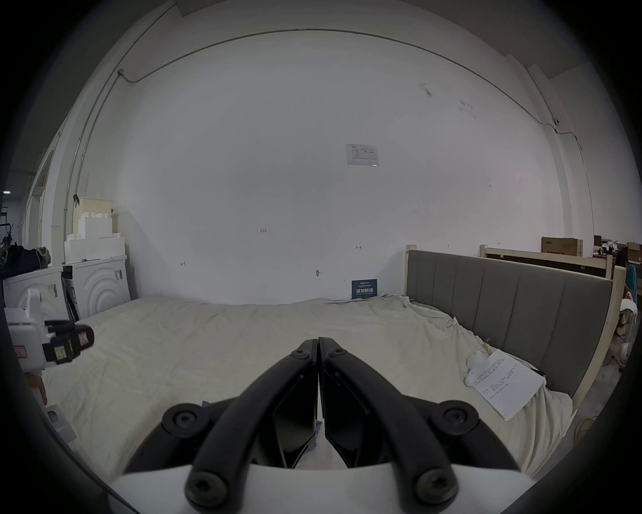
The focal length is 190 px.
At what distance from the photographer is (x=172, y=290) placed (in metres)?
1.171

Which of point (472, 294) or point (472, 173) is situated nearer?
point (472, 294)

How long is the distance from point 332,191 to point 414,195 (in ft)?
1.984

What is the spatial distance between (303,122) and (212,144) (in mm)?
692

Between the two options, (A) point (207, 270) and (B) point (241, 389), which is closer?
(B) point (241, 389)

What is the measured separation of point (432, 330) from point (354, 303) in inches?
20.86

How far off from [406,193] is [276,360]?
4.210ft

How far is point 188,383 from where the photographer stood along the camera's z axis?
1.238 feet

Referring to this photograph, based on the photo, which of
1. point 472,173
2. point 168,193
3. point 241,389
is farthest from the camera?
point 472,173

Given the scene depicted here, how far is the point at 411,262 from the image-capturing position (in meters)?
1.105

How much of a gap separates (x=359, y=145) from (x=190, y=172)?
4.098 ft

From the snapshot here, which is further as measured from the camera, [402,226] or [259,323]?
[402,226]

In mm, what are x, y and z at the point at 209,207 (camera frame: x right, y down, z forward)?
(-773, -349, 1142)

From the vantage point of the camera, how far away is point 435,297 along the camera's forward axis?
816mm

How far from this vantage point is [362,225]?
1.224 metres

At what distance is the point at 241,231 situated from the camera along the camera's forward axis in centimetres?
117.5

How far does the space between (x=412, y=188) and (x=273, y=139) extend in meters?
1.048

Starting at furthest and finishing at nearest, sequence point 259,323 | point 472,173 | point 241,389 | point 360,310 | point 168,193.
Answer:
point 472,173, point 168,193, point 360,310, point 259,323, point 241,389

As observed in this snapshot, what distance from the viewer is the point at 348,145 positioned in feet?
3.821

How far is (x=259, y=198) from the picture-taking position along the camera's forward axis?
1.163 m

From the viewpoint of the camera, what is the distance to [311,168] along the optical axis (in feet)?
3.826

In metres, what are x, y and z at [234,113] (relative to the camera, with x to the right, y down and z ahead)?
(-0.659, -1.096, 1.075)

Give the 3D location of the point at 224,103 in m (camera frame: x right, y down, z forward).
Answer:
(-0.774, -1.226, 1.055)
